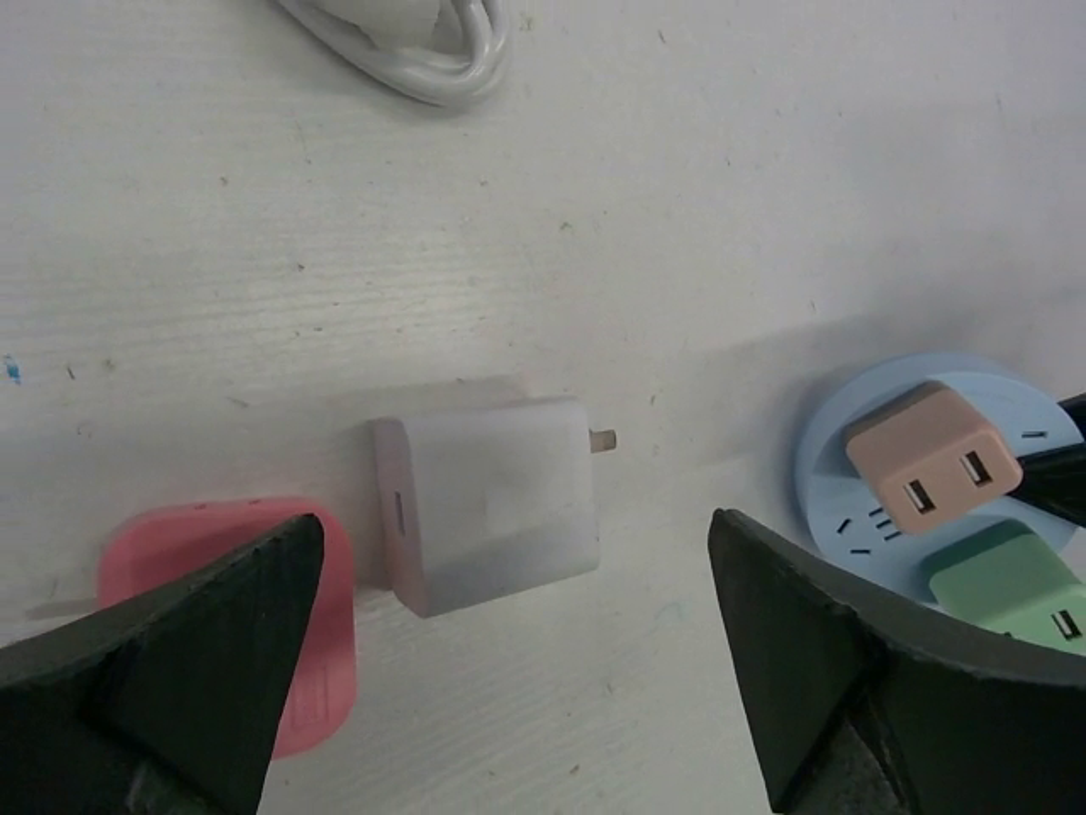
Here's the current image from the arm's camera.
<question>With columns numbered from the right edge, is the column shift that would bring the brown adapter at x=934, y=459 to the centre negative or positive?</question>
<answer>positive</answer>
<question>Which way does the brown adapter at x=934, y=459 slide in the picture if it's pulled toward the pink adapter at x=163, y=544, left or right?</question>
<answer>left</answer>
